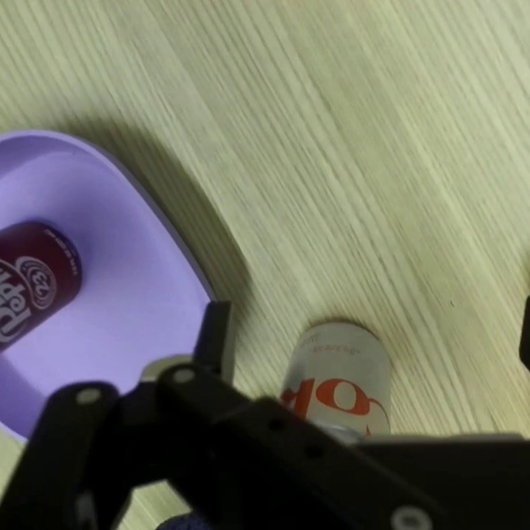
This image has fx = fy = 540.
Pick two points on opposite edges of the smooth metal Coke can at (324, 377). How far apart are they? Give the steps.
True span ~ 5.5 cm
Endpoints: (285, 376), (391, 379)
Apparent span = sqrt((391 - 285)**2 + (379 - 376)**2) = 106 px
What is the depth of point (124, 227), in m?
0.307
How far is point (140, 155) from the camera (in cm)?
29.3
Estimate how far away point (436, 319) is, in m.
0.290
